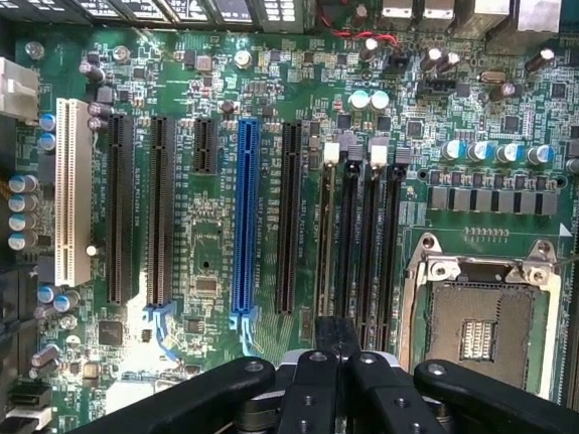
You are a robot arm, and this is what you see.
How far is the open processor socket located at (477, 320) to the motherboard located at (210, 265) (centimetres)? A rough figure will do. 13 cm
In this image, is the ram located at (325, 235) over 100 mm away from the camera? Yep
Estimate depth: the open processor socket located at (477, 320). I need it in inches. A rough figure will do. 7 in
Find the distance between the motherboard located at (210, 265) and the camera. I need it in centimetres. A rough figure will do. 19 cm
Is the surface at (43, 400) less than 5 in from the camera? Nope
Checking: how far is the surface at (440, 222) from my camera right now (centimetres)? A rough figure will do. 19 cm
